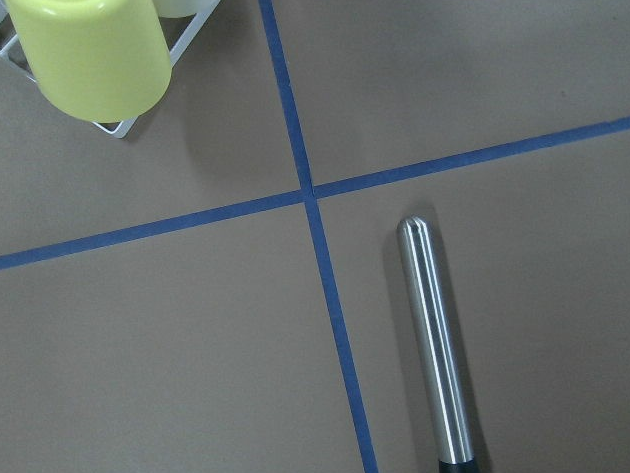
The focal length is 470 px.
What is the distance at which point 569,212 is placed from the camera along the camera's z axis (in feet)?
1.147

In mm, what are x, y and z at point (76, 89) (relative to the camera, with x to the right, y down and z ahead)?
(-123, -76, 240)

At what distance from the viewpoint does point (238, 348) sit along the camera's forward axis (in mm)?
345

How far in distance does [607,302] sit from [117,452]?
381mm

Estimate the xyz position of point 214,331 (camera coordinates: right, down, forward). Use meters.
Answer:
(-0.075, 0.071, 0.345)

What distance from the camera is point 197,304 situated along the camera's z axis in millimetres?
346

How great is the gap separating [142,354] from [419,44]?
31.2 cm

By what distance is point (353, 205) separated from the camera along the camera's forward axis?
0.349 m

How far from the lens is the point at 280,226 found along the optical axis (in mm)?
348

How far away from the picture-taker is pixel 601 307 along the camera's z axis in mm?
347

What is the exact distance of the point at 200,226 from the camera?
1.142 ft

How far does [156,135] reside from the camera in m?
0.350

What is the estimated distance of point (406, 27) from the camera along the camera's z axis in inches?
13.94

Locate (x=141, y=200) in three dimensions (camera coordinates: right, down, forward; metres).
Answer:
(-0.130, -0.027, 0.348)

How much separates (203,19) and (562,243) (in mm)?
315

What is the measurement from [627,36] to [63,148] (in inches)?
17.20

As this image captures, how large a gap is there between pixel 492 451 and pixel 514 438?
1.9 centimetres

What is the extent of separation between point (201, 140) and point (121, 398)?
0.201 m
